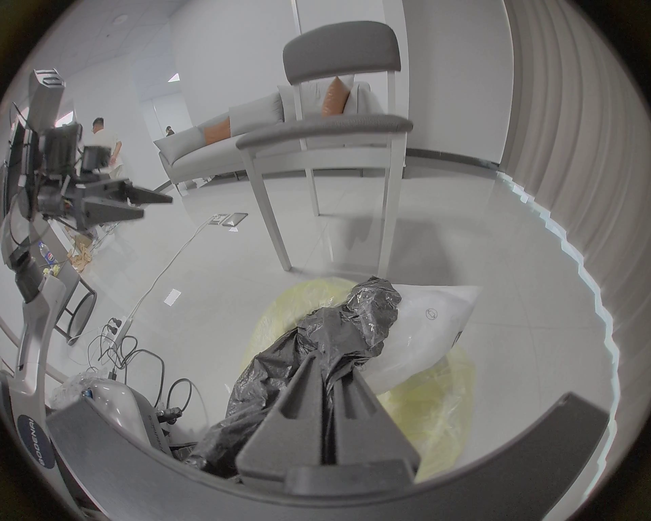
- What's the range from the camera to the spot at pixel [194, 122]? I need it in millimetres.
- Relative to the camera, the spot at pixel [194, 122] sits at a depth of 1806 mm.
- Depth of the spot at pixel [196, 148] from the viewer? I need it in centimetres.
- The camera sees the spot at pixel [196, 148] at a depth of 168.3 cm.
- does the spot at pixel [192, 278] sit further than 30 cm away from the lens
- Yes
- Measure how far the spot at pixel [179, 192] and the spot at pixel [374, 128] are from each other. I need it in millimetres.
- The direct distance between the spot at pixel [179, 192] and the spot at pixel [374, 128] works out to 2779 mm.
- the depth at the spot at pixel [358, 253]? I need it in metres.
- The distance from the camera to the spot at pixel [358, 253] is 0.650 m.
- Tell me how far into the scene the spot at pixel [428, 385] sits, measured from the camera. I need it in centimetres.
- From the viewpoint of this photo, the spot at pixel [428, 385] is 15.7 cm away.
